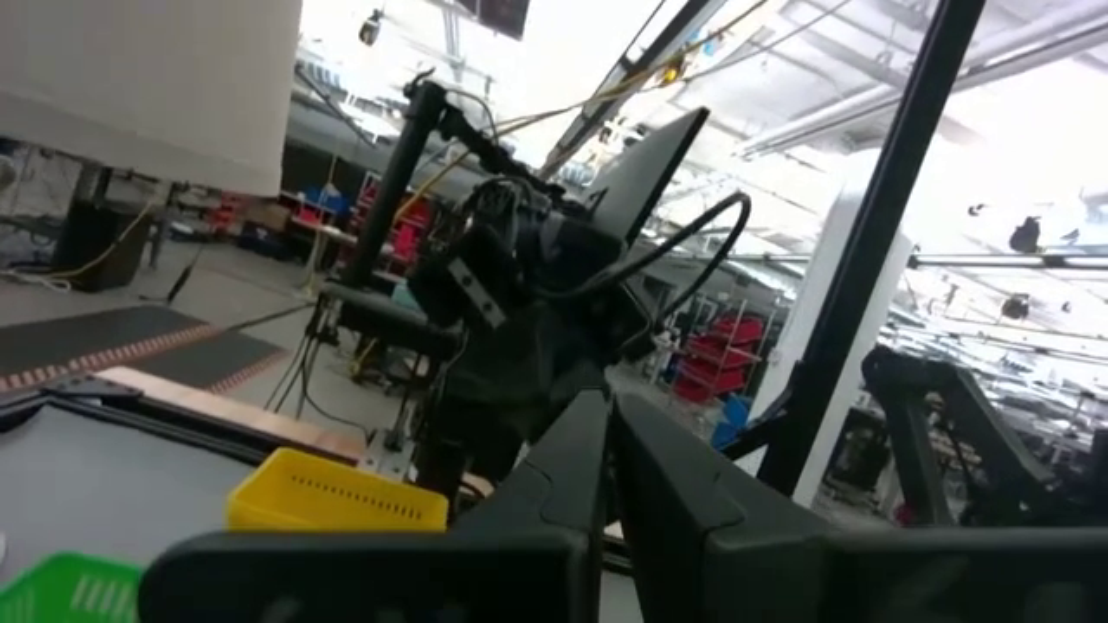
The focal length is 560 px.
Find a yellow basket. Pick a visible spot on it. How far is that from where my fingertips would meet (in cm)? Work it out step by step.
Where the fingertips would meet: pixel (610, 414), depth ≈ 11.0 cm
Yellow basket: pixel (302, 494), depth ≈ 47.8 cm
Ahead = object depth − fingertip depth = 47.8 − 11.0 = 36.8 cm
Right of the fingertips ≈ -23.0 cm
Down from the fingertips ≈ 13.3 cm
Distance = √(ahead² + right² + down²) = √(36.8² + (-23.0)² + 13.3²) = 45.4 cm
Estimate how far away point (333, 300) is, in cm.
99.4
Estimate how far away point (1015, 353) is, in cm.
436.0
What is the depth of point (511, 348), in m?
0.321
